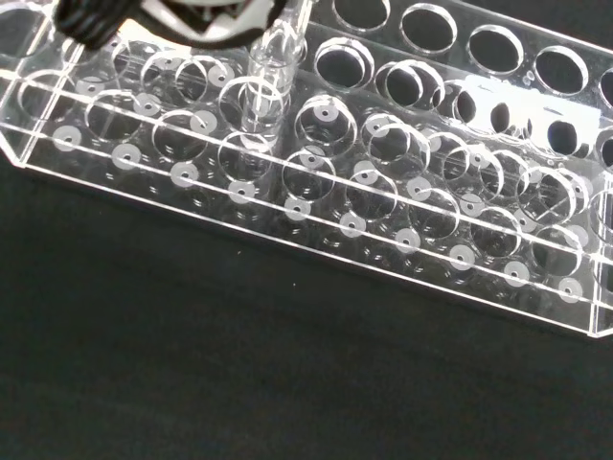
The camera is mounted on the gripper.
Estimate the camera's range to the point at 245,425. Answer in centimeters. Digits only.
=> 21.7
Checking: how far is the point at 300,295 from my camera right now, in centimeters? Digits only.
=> 23.7
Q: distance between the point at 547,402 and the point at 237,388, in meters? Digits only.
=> 0.125
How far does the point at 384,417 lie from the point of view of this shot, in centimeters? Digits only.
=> 22.6
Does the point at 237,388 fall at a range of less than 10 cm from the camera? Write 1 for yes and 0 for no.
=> 0
